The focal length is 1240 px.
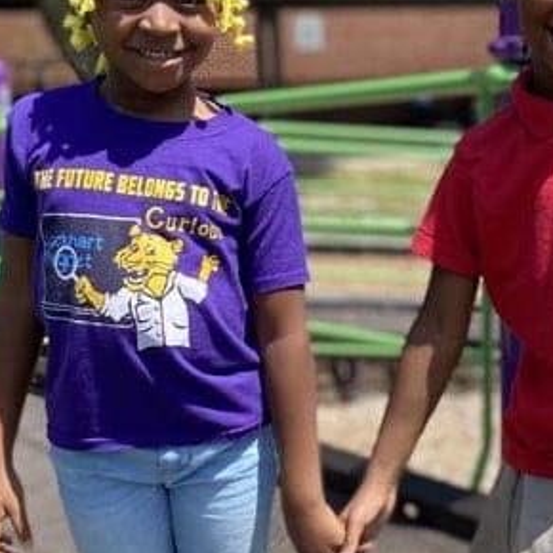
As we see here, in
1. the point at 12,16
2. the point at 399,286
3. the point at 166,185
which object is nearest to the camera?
the point at 166,185

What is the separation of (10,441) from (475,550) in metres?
0.73

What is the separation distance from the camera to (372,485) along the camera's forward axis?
1.80m

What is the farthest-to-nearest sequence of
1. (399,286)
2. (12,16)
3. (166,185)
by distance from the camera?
(12,16)
(399,286)
(166,185)

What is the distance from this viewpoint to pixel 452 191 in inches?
70.4

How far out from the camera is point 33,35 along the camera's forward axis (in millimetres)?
21690

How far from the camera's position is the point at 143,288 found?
1706 millimetres

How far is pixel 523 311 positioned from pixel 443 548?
177 centimetres

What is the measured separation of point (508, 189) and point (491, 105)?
5.33 feet

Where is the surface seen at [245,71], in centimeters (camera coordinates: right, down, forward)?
(-5, -31, 189)

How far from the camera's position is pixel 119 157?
172 cm

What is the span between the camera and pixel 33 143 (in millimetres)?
1777

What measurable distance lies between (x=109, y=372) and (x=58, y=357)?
0.09 meters

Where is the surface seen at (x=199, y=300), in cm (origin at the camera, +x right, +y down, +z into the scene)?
(-11, 3, 172)

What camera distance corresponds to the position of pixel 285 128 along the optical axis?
7056mm

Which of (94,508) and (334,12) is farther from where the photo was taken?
(334,12)

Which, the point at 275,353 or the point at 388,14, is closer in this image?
the point at 275,353

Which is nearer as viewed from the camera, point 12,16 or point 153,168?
point 153,168

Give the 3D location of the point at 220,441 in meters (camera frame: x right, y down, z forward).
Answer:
(-0.08, 0.23, 1.77)

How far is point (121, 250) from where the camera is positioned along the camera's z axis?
1.71m

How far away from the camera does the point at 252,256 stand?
1.74 meters

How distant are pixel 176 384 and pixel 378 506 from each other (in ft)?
1.12

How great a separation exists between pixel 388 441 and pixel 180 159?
0.51 metres
